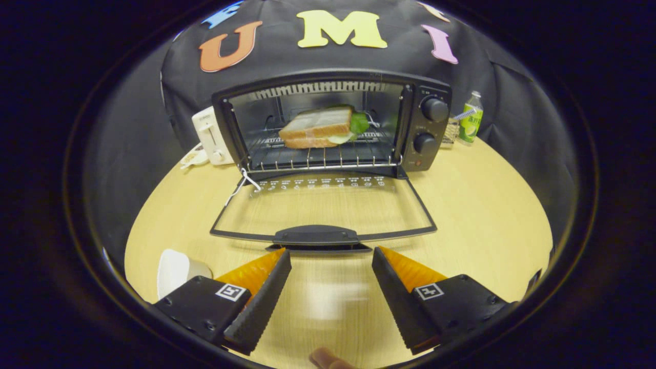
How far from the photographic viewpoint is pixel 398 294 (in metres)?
0.072

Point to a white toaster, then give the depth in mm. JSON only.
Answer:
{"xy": [209, 134], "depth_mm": 246}

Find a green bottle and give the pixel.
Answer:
(471,118)

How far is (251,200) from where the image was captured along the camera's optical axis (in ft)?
0.766

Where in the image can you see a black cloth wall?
(512, 86)

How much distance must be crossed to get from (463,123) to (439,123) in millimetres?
256

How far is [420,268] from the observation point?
0.093 metres

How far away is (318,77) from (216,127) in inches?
8.94

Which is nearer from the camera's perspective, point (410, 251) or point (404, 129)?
point (410, 251)

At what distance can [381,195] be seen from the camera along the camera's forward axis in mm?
242

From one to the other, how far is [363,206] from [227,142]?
0.231 m

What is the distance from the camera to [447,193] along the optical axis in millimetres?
235

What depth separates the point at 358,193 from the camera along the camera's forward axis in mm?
245

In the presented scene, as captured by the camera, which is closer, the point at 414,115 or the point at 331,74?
the point at 331,74

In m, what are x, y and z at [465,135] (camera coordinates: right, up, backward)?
(0.370, 0.164, -0.323)

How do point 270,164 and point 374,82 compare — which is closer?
point 374,82

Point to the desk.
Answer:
(487, 214)

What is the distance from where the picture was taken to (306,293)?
0.432ft

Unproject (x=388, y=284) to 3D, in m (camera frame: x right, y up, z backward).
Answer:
(0.040, -0.080, -0.093)

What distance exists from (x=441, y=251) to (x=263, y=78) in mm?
326

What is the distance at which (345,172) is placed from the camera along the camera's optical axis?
11.29 inches
